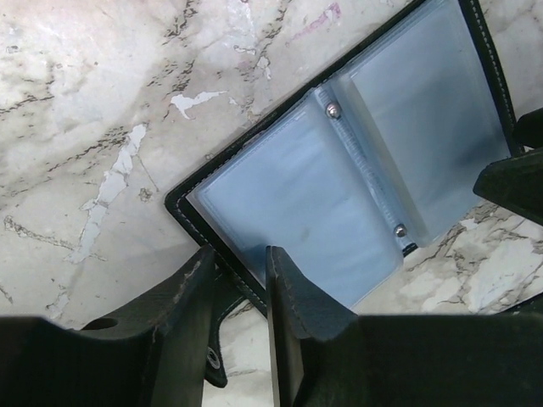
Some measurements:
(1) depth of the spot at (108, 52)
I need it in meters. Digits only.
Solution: 0.13
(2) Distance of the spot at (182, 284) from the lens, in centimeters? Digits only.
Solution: 10
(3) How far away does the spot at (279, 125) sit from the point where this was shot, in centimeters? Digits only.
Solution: 15
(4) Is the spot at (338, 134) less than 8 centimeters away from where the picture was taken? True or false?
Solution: False
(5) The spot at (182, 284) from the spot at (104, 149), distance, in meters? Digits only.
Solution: 0.07
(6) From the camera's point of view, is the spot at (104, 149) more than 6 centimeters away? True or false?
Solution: True
